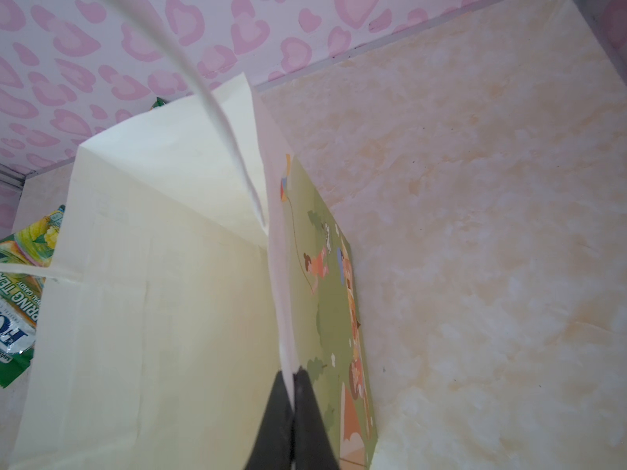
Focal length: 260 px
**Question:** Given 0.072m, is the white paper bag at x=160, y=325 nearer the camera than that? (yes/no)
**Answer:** no

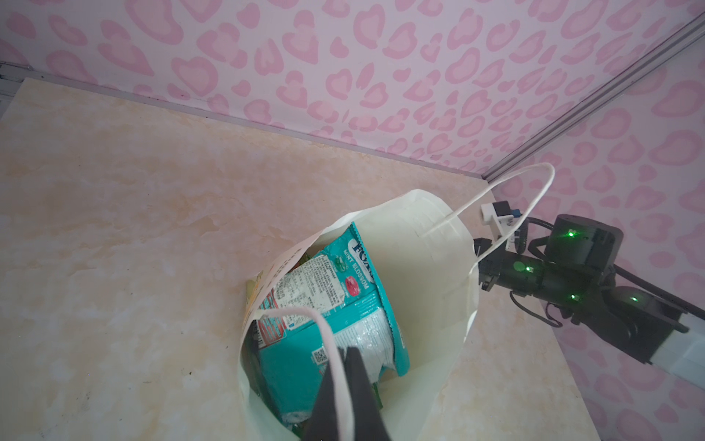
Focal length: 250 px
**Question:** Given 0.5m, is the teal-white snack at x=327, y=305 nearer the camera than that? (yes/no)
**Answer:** yes

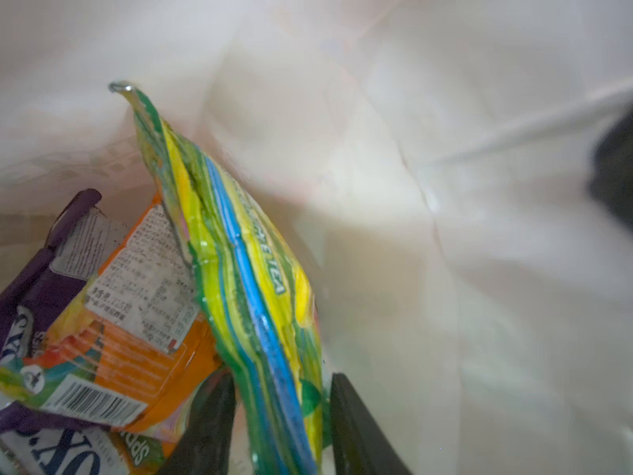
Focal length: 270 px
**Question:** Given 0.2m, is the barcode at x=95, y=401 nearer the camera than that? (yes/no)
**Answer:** yes

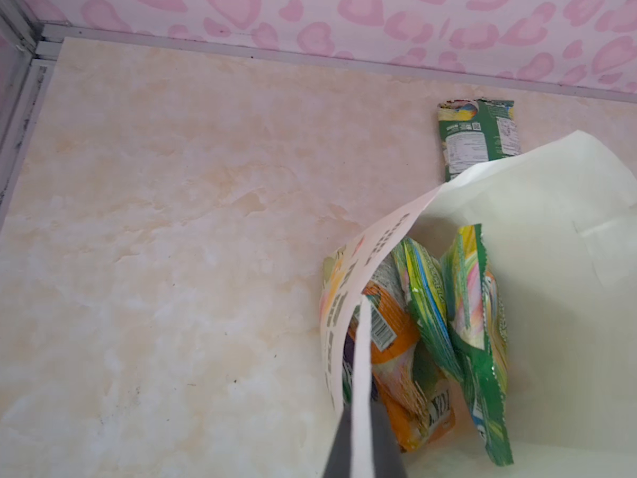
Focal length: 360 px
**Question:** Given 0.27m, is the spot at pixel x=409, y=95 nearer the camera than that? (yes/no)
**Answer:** no

